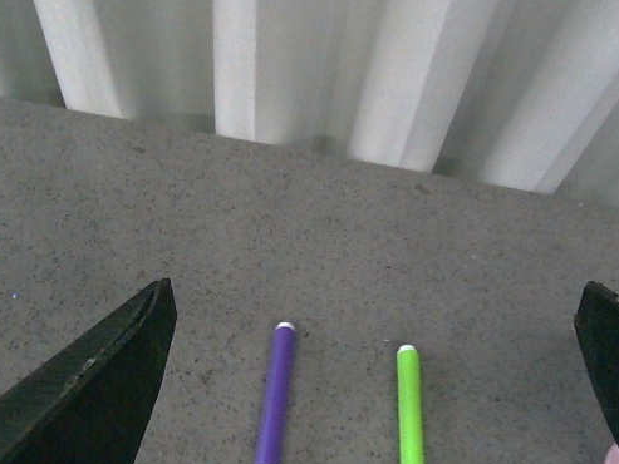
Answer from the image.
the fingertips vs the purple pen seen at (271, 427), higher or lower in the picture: Higher.
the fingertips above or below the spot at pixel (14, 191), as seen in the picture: Below.
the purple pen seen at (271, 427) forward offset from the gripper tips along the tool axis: 12 cm.
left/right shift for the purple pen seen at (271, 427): 4 cm left.
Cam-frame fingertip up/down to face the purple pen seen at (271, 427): Down.
